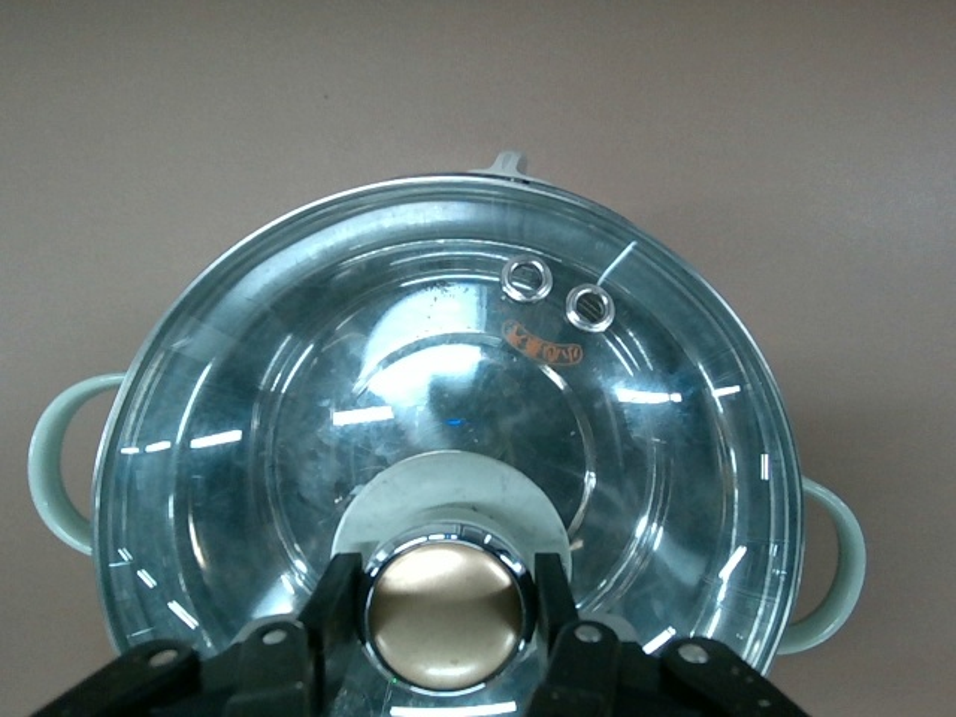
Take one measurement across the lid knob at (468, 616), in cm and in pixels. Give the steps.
Real size ≈ 3.8 cm
Edge pixels: (365, 616), (525, 616)
Apparent size = 525 - 365 = 160 px
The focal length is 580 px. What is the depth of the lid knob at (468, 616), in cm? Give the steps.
Depth = focal length * real size / apparent size = 580 * 3.8 / 160 = 13.8 cm
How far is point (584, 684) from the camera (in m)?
0.095
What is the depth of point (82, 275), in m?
0.323
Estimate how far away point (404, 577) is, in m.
0.139
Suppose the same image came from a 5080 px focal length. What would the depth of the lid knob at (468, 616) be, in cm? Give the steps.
Depth = focal length * real size / apparent size = 5080 * 3.8 / 160 = 120.7 cm
